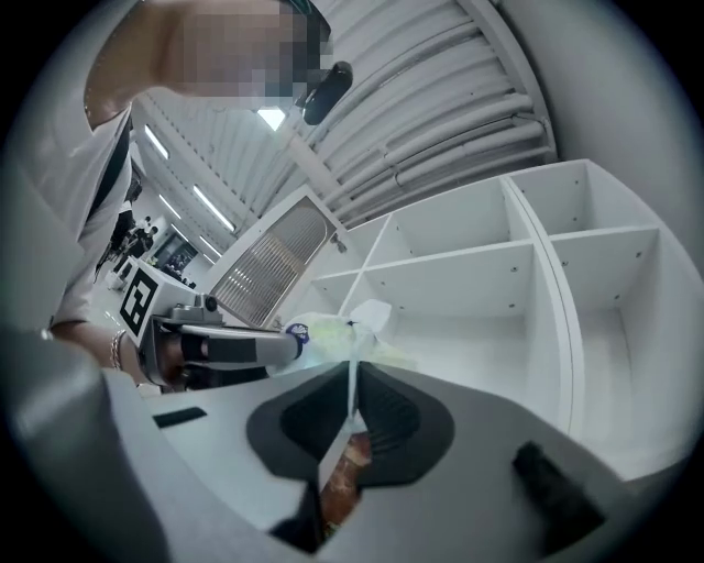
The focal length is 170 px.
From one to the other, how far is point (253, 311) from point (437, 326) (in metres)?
0.591

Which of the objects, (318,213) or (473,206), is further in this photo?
(318,213)

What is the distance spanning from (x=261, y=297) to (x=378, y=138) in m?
1.530

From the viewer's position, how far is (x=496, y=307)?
33.9 centimetres

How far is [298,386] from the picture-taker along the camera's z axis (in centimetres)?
6.8

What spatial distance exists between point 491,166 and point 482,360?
1097 millimetres

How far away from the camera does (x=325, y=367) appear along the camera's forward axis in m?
0.097

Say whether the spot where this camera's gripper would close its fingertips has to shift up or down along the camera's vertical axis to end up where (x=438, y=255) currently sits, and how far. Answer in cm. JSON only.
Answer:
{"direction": "up", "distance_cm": 10.5}

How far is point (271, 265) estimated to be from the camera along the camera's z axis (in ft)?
1.846

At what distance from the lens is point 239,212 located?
283.4cm

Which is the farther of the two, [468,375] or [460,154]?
[460,154]

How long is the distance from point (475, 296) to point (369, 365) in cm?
37.6

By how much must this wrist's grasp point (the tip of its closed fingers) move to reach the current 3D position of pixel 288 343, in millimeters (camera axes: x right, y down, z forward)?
(-48, -1, 21)

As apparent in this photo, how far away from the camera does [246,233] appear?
20.02 inches

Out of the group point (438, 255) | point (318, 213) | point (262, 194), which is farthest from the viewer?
point (262, 194)

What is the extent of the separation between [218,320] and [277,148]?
227.8 centimetres

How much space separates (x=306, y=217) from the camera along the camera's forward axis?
0.685 meters

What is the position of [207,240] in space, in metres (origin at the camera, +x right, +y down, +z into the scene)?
(-4.633, -1.272, 4.140)

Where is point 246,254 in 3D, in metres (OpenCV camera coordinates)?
(-0.368, -0.089, 0.506)

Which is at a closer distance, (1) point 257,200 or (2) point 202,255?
(1) point 257,200

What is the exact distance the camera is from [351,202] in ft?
4.577

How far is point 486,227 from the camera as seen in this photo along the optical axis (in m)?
0.480

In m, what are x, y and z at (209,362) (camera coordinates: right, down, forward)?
(-0.109, 0.061, 0.094)

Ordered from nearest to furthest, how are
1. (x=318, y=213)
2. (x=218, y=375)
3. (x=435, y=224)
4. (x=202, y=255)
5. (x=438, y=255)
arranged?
(x=218, y=375), (x=438, y=255), (x=435, y=224), (x=318, y=213), (x=202, y=255)

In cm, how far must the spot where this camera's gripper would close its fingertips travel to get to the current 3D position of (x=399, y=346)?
45.5

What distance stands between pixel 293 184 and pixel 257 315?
2060 millimetres

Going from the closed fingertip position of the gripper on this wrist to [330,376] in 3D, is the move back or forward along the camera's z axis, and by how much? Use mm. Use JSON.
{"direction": "back", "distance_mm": 21}
